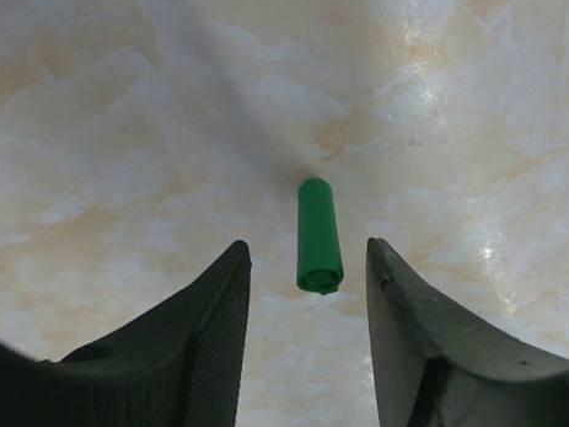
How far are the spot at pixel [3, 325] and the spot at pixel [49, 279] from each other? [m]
0.03m.

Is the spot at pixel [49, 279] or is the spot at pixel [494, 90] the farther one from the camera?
The spot at pixel [49, 279].

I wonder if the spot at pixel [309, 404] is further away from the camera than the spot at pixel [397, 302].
Yes.

